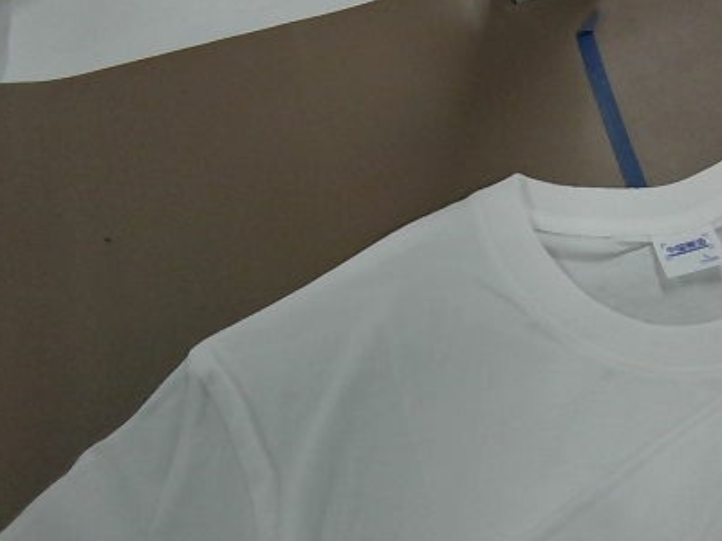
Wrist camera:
The depth at the collar at column 684, row 260 is 0.390 m.
For pixel column 399, row 520 versus pixel column 120, row 128, closer to the camera is pixel column 399, row 520.
The camera is separated from pixel column 472, row 480 by 0.372 m.
The segment joining pixel column 399, row 520 and the collar at column 684, row 260 has a length of 0.179 m.
In the depth comparison of pixel column 672, row 18 and pixel column 694, row 368, the closer one is pixel column 694, row 368.
Measured in 3D, the distance from pixel column 298, row 379 to pixel column 694, row 368 is 0.183 m.
Pixel column 293, row 440 and pixel column 120, row 128 sit about 0.213 m from each other.
